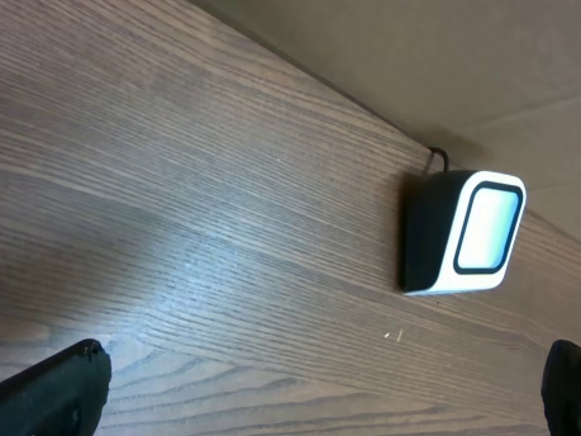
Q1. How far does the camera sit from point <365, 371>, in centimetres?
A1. 38.4

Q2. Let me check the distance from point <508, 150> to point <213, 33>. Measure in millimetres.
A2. 300

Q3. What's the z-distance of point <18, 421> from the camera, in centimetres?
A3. 7.3

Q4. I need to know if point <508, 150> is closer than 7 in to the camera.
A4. no

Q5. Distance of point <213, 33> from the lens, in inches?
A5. 13.4

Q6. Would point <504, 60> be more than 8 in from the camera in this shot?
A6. yes

